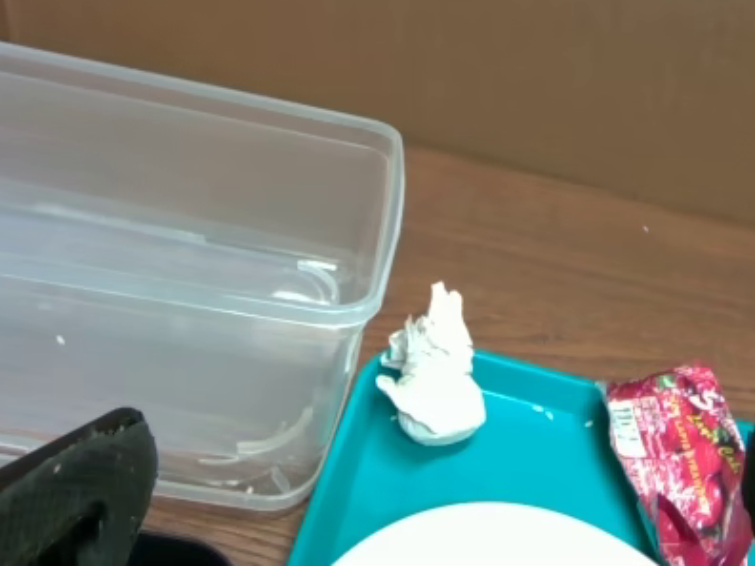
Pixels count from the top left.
Forward gap along the gripper's axis between gripper tips and the red wrapper?
16.2 cm.
lateral offset of the red wrapper from the gripper fingers?
Right: 11.4 cm.
